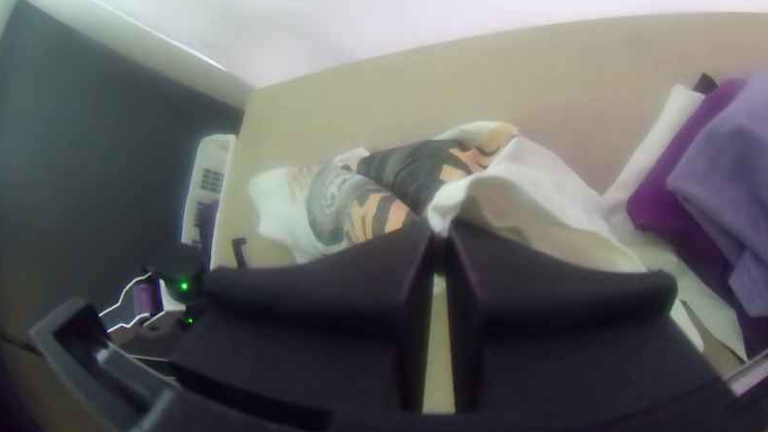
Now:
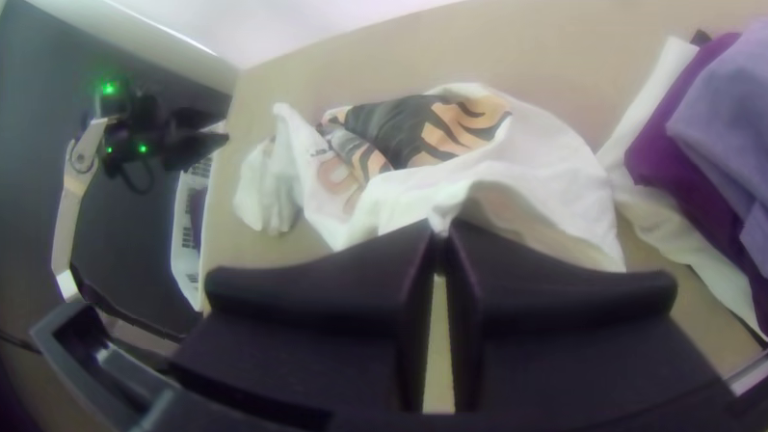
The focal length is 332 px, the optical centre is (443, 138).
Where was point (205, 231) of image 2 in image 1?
[215, 247]
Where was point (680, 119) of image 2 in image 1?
[680, 175]
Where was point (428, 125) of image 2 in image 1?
[446, 167]
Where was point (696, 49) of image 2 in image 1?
[701, 98]
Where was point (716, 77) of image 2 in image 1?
[716, 135]
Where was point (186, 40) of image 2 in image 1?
[198, 55]
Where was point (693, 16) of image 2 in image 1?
[700, 56]
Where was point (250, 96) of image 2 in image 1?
[262, 115]
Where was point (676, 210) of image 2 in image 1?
[673, 254]
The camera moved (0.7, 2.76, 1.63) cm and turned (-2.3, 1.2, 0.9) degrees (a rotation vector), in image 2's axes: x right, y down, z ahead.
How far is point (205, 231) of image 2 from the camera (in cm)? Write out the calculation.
Same point in image 1: (215, 247)
Lens distortion: too large to triangulate
Depth by eye ~ 67.5 cm
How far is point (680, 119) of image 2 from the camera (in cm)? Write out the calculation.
Same point in image 1: (680, 175)
Lens distortion: too large to triangulate
Depth by eye ~ 17.4 cm
